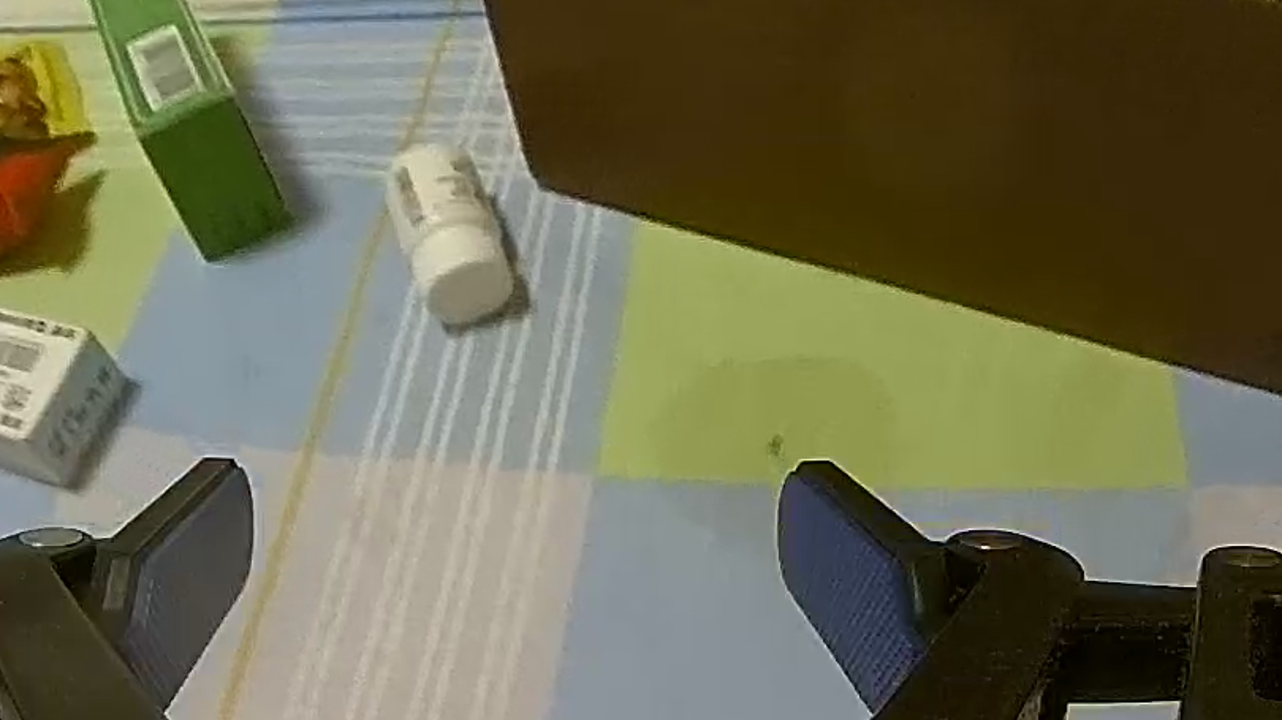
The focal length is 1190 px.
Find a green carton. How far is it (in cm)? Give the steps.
Location: (171, 79)
Endpoints: (129, 116), (225, 72)
Apparent size = √((225 - 129)² + (116 - 72)²) = 106 px
Actual size ≈ 3.0 cm
Depth = focal length · actual size / apparent size = 1190 · 3.0 / 106 = 33.7 cm
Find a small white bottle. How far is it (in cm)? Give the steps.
Location: (436, 200)
Endpoints: (415, 147), (483, 318)
Apparent size = √((483 - 415)² + (318 - 147)²) = 184 px
Actual size ≈ 5.2 cm
Depth = focal length · actual size / apparent size = 1190 · 5.2 / 184 = 33.6 cm
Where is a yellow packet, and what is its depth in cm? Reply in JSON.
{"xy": [13, 94], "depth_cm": 41.0}
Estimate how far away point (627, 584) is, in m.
0.263
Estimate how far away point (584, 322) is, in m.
0.315
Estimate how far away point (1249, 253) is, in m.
0.229
